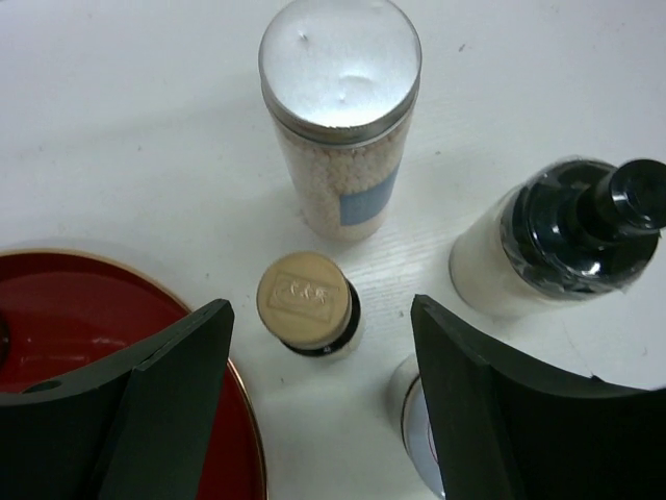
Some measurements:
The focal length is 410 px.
**Question:** What is the Euclidean distance from the gripper fingertips to the silver-topped cylinder located at [340, 73]?
**Answer:** 8.2 cm.

